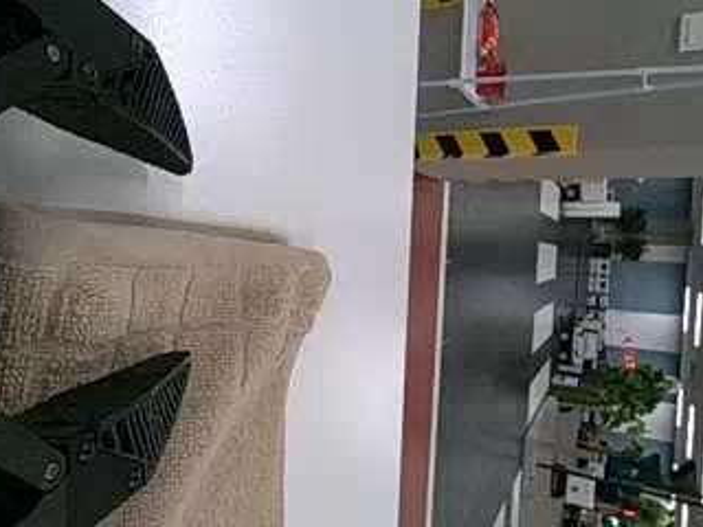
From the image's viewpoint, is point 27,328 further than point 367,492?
No

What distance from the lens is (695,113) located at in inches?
59.86

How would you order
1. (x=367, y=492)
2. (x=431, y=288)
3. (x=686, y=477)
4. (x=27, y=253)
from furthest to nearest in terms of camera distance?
(x=686, y=477) > (x=431, y=288) > (x=367, y=492) > (x=27, y=253)

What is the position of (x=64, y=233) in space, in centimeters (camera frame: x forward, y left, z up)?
(15.0, 8.9, 0.9)

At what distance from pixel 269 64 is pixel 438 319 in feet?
9.38

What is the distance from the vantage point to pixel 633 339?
12212 mm

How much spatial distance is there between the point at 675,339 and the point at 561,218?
21.246 feet

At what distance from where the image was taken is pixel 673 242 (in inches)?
465.05

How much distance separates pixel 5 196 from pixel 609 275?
1430.4 cm

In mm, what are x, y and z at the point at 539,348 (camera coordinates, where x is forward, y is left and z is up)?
(6703, -2688, -1210)

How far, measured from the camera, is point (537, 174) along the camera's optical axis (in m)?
2.30

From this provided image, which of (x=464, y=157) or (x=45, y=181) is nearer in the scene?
(x=45, y=181)

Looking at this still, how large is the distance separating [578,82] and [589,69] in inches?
3.16

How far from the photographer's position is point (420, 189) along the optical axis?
8.601 ft

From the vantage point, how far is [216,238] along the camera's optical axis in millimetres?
209

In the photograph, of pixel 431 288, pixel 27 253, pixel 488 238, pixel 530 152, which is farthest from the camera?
pixel 488 238

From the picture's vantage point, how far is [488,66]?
1.67 metres

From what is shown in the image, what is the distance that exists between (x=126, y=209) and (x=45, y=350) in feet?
0.20

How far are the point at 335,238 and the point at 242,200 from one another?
0.283ft

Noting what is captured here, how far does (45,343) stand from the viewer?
15.0cm

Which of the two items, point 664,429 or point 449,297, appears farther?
point 664,429

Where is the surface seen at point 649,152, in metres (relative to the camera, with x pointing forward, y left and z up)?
(1.740, -1.122, 0.418)

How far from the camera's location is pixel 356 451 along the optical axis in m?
0.36
